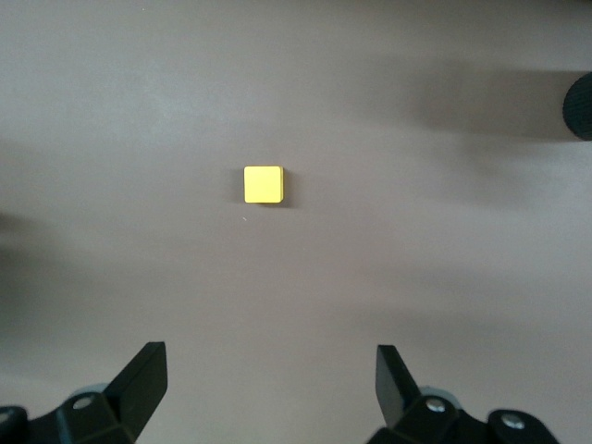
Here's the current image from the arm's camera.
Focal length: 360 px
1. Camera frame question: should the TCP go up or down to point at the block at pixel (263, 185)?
up
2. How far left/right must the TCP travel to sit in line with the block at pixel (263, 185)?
left 1.3 in
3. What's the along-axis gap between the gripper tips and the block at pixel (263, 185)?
around 13.2 in
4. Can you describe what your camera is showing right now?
I see a small yellow block on a plain greyish surface, with my two black gripper fingers at the bottom of the view and a dark rounded object partly in view at the right edge.
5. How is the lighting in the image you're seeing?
The lighting is rather dim and uneven, with soft shadows across the surface.
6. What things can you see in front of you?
A yellow block, a dark rounded object at the right edge, a greyish surface and my black gripper fingers.
